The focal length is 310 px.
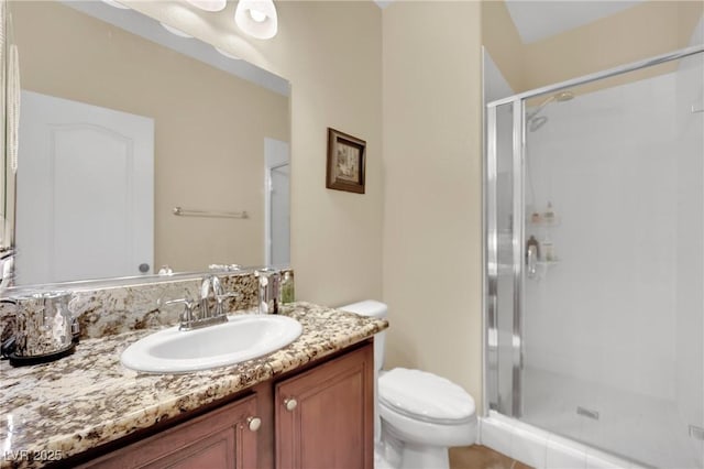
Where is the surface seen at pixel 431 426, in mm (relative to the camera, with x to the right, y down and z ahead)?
(317, 763, 1217)

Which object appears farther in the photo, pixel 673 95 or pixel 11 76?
pixel 673 95

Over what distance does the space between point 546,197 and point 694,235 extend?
755 millimetres

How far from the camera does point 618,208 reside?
6.54ft

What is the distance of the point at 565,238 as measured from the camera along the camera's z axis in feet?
7.11

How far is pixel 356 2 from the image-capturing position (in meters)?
1.81

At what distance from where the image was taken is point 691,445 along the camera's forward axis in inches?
57.7

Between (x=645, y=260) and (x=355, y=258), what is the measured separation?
180 cm

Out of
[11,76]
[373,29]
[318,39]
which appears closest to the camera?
[11,76]

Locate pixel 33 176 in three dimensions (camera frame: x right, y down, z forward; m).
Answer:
(-0.85, -0.15, 0.82)

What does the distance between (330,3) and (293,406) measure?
1.87m

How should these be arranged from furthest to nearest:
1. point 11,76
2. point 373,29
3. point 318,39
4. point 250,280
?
1. point 373,29
2. point 318,39
3. point 250,280
4. point 11,76

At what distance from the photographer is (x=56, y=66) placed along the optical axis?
33.7 inches

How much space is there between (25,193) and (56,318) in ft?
1.15

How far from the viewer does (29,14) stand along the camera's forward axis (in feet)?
2.68

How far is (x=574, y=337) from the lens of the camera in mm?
2131

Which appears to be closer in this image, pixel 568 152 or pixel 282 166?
pixel 282 166

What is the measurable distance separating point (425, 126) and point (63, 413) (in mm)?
1882

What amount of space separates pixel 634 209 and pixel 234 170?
7.77ft

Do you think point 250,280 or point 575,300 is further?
point 575,300

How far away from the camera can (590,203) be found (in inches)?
82.2

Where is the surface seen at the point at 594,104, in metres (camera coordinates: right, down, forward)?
(1.63, -0.88, 2.06)

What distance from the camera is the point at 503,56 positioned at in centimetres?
197
